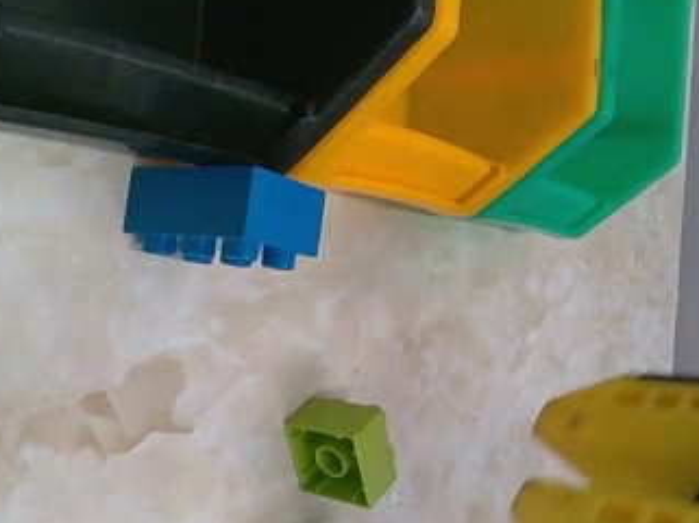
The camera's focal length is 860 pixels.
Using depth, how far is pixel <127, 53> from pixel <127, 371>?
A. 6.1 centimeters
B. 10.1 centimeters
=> B.
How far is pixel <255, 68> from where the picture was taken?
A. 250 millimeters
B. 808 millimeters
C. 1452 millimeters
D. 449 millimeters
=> A.
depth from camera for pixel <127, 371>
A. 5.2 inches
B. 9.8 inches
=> B.
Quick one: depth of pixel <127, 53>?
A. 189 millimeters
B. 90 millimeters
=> A.
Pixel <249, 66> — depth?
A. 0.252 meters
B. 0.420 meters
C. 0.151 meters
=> A.
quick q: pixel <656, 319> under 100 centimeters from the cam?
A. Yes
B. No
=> A.
